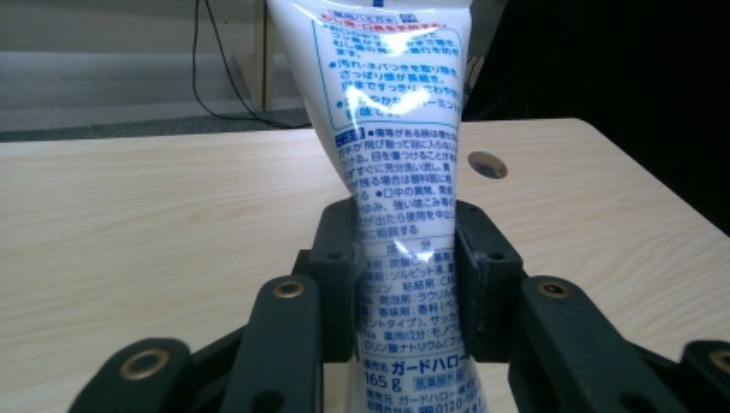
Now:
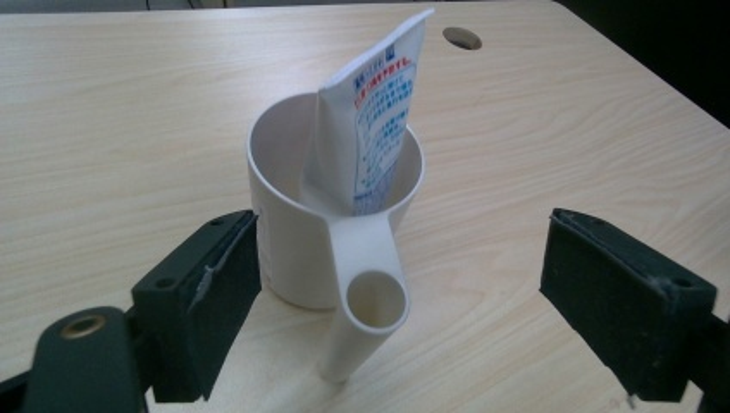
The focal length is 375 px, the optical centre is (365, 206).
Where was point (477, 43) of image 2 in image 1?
[503, 171]
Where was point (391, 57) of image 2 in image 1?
moved
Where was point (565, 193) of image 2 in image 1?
hidden
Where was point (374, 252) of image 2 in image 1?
out of view
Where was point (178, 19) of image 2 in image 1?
[207, 144]
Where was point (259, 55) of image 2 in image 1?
[280, 186]
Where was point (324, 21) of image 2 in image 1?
hidden
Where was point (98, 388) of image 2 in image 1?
on the gripper
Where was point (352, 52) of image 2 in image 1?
hidden
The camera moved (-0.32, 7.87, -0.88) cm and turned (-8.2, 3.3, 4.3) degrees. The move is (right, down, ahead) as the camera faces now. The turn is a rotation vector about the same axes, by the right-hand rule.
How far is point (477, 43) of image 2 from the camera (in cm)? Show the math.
Same point in image 1: (503, 171)
Lens distortion: small
With the camera's turn undone = (503, 171) rotated by (8.2, -3.3, -4.3) degrees = (477, 107)
Parallax in y = 107 - 43 = 64 px
Pixels from centre = 107 - 206 = -99 px
Depth = (focal length · move down - pixels from centre · move ahead) / parallax = (375 · 7.87 - (-99) · (-0.88)) / 64 = (2951.25 - 87.12) / 64 = 2864.13 / 64 = 44.8 cm
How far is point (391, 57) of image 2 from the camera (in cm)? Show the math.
Same point in image 1: it moved, so can't triangulate
Estimated depth ≈ 11.9 cm
